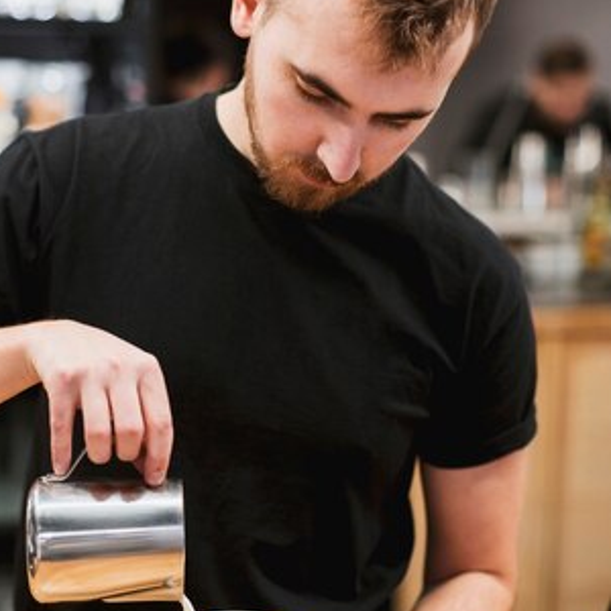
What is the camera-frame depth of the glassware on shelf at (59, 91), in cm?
376.6
